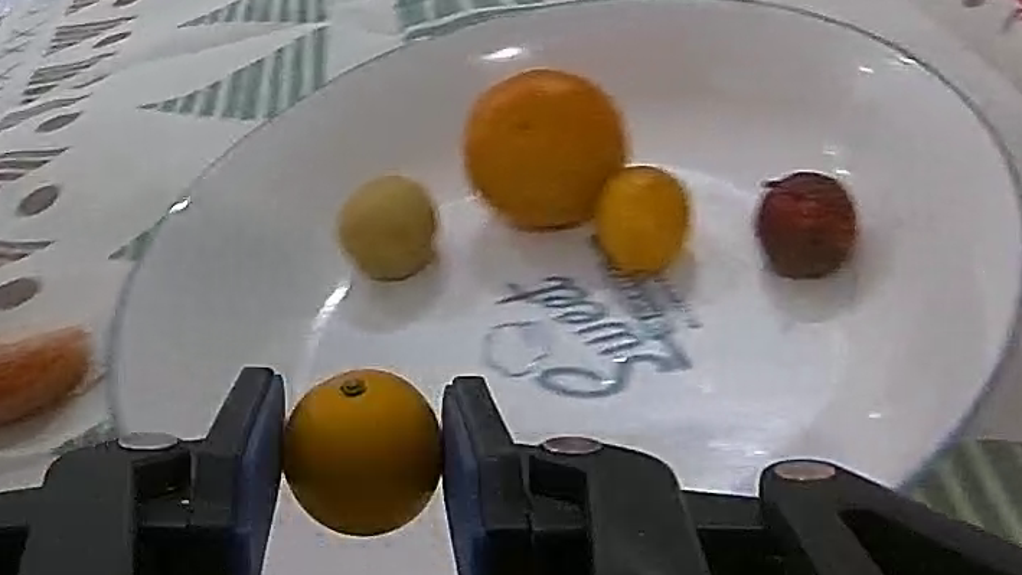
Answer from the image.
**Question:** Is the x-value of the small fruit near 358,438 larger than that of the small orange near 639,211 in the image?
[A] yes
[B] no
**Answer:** B

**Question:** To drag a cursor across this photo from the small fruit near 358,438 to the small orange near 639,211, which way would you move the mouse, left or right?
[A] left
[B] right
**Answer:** B

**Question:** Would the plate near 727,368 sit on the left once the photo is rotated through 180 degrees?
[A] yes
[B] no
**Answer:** A

